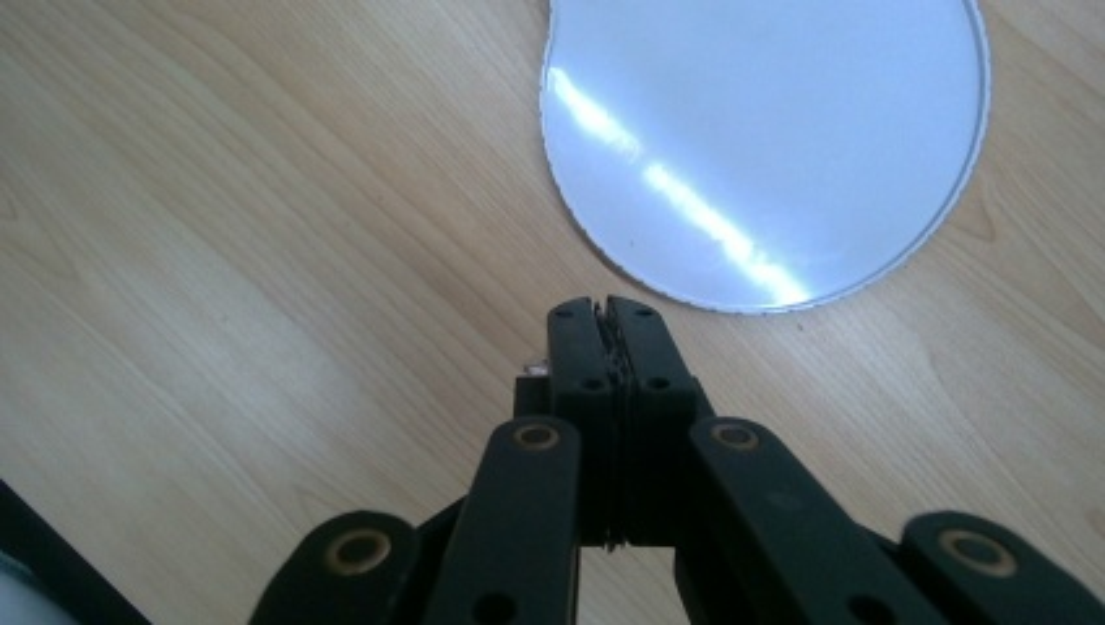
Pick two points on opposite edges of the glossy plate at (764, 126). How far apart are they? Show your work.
Actual size: about 16.2 cm
Edges: (551, 156), (975, 156)
Size in the image = 975 - 551 = 424 px
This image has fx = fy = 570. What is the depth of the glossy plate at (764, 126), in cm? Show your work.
Distance = focal length * actual size / size in the image = 570 * 16.2 / 424 = 21.8 cm
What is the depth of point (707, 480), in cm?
6.6
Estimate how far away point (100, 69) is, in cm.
25.1
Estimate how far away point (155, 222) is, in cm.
25.3
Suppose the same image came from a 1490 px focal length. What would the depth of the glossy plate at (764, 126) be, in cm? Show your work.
Distance = focal length * actual size / size in the image = 1490 * 16.2 / 424 = 56.9 cm
